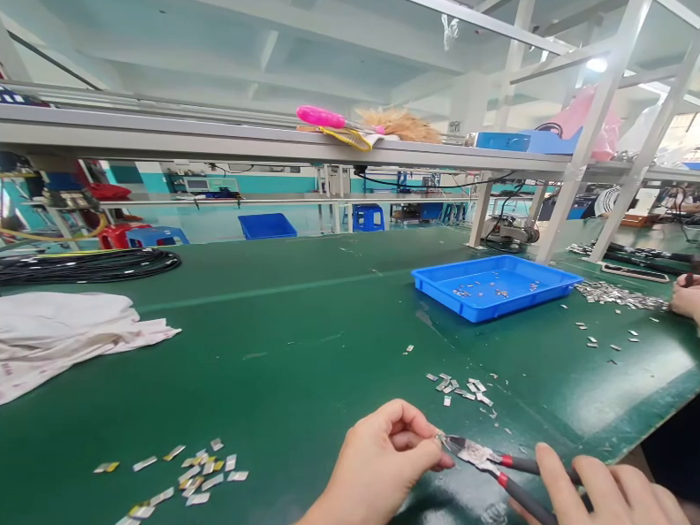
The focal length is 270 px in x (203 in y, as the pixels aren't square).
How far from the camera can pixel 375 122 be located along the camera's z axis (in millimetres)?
508

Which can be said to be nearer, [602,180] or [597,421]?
[597,421]

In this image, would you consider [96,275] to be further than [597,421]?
Yes

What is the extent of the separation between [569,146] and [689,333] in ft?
2.085

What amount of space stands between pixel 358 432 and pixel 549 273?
73.7 cm

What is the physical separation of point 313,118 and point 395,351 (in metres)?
0.443

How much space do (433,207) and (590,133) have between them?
4.536 meters

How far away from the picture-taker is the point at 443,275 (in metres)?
0.687

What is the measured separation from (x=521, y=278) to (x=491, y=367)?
459 millimetres

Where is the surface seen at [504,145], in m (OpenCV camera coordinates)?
(0.373, -0.377, 0.605)

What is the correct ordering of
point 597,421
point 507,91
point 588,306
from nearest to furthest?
point 597,421
point 588,306
point 507,91

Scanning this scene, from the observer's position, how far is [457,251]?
1.088 m

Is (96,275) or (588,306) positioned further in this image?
(96,275)

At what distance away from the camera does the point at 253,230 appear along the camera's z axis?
124.41 inches

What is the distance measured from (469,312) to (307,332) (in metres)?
0.317

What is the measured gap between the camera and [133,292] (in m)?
0.753

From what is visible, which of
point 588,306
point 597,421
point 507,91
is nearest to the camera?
point 597,421

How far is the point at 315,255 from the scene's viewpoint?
98.8 cm

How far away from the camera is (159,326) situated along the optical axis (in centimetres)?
57.4

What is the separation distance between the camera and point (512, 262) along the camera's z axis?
2.550ft

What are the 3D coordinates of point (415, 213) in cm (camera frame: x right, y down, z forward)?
(125.3, -121.6, 502.3)

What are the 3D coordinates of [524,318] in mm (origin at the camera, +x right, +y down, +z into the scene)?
(371, 158, 519)

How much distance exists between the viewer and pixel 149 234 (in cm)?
261.9
